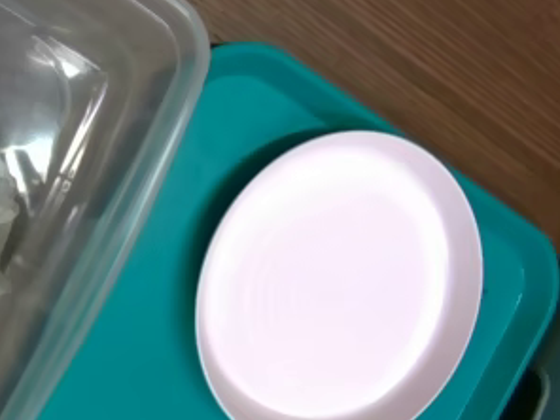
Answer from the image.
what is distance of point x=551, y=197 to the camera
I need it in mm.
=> about 454 mm
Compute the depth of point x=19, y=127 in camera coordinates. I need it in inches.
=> about 10.9 in
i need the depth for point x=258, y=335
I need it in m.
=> about 0.345 m
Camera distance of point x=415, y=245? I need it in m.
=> about 0.389 m
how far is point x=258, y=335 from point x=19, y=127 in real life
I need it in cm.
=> about 17.0 cm
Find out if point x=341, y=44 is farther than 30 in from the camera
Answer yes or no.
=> no
